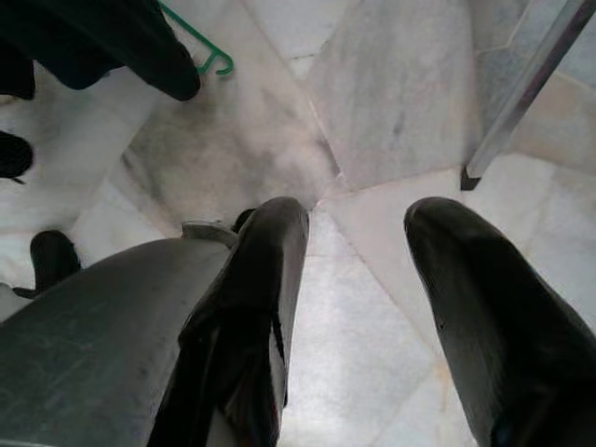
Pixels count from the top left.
What's the length of the vector from point [586, 68] to point [276, 149], in mm?

517 mm

What's the length of the vector from point [325, 49] to point [11, 186], in mm?

576 mm

What's the length of the vector from point [359, 281] to point [381, 185], in mm?

165 mm

How much distance separates the camera from point [325, 49], in mm?

611 mm

